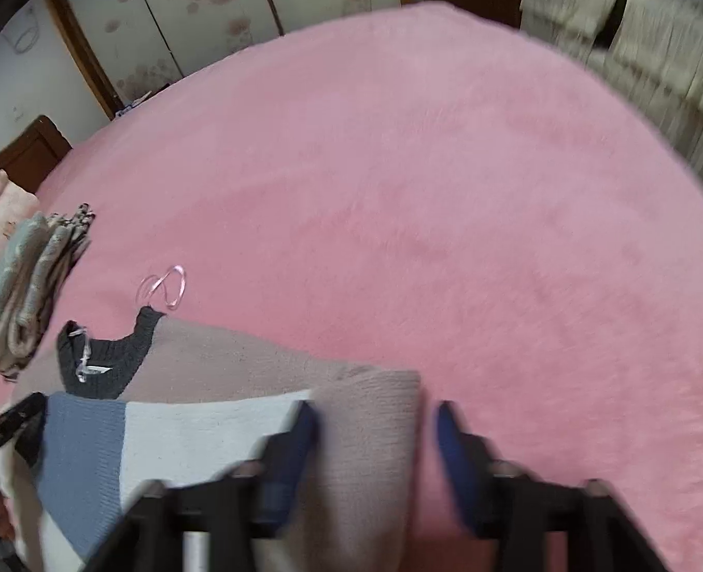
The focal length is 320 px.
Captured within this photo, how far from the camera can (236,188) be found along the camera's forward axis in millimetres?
269

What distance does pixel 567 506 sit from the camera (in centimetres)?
5.1

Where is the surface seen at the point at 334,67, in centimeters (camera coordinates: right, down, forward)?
(-3.5, -36.1, 43.3)

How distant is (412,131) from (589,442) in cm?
25.8

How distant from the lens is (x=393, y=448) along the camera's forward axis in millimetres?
108

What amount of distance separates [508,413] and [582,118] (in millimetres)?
294

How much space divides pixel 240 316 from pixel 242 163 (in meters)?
0.188

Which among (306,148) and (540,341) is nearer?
(540,341)

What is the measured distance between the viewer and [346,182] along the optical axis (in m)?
0.227

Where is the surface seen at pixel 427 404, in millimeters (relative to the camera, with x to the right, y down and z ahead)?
(33, 51, 129)

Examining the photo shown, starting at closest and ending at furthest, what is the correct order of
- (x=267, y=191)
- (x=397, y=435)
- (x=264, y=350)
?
(x=397, y=435), (x=264, y=350), (x=267, y=191)

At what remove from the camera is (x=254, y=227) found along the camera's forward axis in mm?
227

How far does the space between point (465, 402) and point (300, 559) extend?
0.323 feet

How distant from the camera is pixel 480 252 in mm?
165

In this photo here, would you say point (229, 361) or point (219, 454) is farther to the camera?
point (229, 361)

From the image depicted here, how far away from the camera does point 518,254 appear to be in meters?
0.159

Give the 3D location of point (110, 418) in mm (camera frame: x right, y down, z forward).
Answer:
(-171, 83, 160)

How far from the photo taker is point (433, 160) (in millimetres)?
219

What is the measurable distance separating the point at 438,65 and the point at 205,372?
0.439 metres

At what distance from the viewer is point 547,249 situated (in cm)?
15.6

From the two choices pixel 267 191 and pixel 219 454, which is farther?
pixel 267 191

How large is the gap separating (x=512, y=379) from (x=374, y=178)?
0.163 metres

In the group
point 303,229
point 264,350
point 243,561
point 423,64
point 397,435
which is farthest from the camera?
point 423,64
